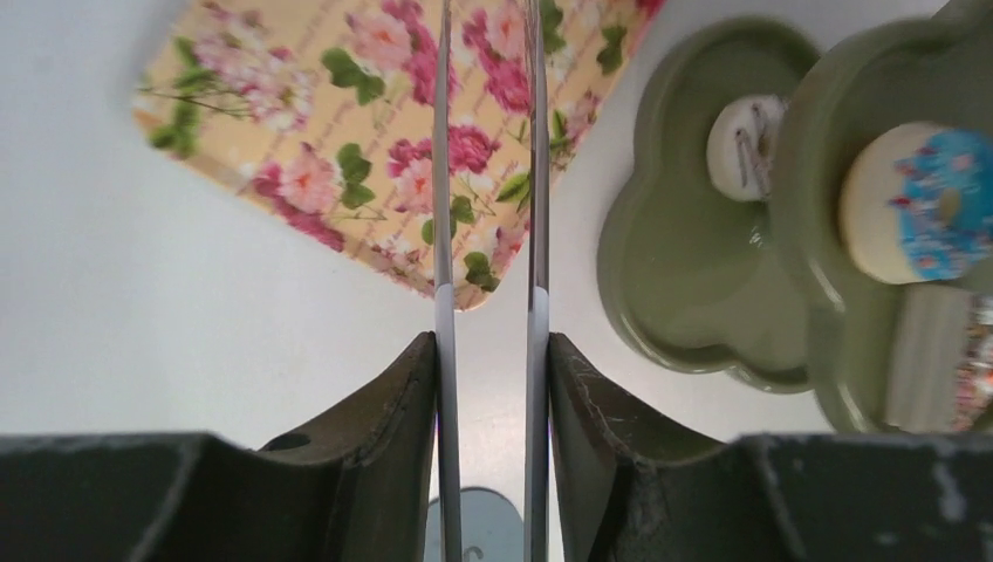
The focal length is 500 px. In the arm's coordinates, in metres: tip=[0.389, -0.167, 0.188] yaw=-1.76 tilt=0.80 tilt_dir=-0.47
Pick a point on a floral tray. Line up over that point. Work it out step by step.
Floral tray: at (293, 130)
Where the gripper would land: (423, 281)
Offset right in the image ≈ -0.071 m
Offset up in the image ≈ 0.087 m
Image right, in the arm's axes = (cos(yaw), sin(yaw)) = (cos(-1.76), sin(-1.76)) = (-0.188, -0.982)
Image up, in the arm's axes = (-sin(yaw), cos(yaw)) = (0.982, -0.188)
Move = offset right × image right + offset up × image up = -0.071 × (-0.188, -0.982) + 0.087 × (0.982, -0.188) = (0.099, 0.053) m
New position = tip + move = (0.389, -0.167) + (0.099, 0.053) = (0.488, -0.114) m
Distance to move = √(0.099² + 0.053²) = 0.112 m
Lined up to begin with (within 0.02 m)? 0.112 ≥ 0.02, so no
